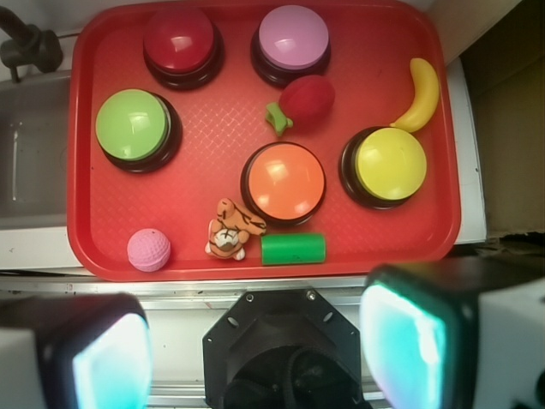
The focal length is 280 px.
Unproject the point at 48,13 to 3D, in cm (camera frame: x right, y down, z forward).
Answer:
(-25.9, -22.4, 28.5)

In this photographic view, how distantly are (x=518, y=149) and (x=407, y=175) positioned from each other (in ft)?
0.448

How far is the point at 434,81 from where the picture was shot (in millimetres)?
311

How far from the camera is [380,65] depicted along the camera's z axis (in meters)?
0.327

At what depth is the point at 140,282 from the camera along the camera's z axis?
0.889 feet

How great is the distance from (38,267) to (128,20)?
29.2 centimetres

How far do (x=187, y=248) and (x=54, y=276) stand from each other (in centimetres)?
14.9

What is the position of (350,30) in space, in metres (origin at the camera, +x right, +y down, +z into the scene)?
(0.093, -0.205, 0.328)

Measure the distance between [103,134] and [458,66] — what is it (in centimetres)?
41.4

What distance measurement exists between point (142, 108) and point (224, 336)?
0.232m

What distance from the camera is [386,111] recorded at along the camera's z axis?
0.322 meters

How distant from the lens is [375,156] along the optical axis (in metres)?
0.280

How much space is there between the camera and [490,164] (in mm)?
324

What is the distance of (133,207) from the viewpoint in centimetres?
28.8

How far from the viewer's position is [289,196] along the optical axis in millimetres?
268

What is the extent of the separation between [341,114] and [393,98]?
0.218ft

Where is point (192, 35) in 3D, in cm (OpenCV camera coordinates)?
(-8.1, -17.3, 28.0)

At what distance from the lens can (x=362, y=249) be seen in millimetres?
305
